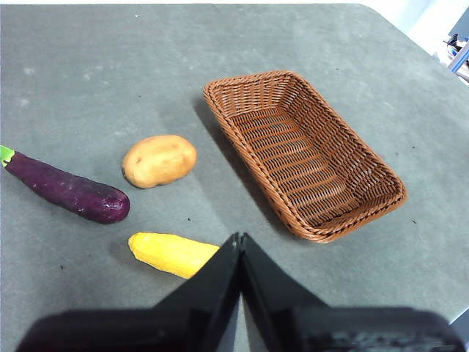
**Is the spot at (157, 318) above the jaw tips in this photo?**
No.

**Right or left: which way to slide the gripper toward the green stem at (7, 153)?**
Left!

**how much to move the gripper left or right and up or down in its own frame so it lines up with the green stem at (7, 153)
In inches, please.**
It's 10.4 in to the left and 1.4 in down.

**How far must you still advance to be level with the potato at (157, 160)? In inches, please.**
Approx. 10.5 in.

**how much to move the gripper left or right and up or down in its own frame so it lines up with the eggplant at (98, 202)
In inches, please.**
To center the eggplant at (98, 202) on the tool axis, the gripper moves 6.0 in to the left and 3.2 in down.

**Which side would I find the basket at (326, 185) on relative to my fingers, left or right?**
For the basket at (326, 185), it's right.

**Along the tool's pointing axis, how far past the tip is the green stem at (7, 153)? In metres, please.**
0.249 m ahead.

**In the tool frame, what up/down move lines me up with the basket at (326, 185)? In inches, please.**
In the gripper frame, the vertical correction needed to align with the basket at (326, 185) is 4.5 in down.

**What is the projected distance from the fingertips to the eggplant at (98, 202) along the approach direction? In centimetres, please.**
21.4 cm along the approach axis.

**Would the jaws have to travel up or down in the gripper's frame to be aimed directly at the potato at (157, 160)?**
To aim directly at the potato at (157, 160), the end effector must shift, in its own frame, down.

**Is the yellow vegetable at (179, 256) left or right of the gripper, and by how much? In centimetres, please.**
Looks like 6.2 cm to the left.

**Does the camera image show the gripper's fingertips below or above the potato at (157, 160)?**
The gripper's fingertips appear below the potato at (157, 160) in the camera image.

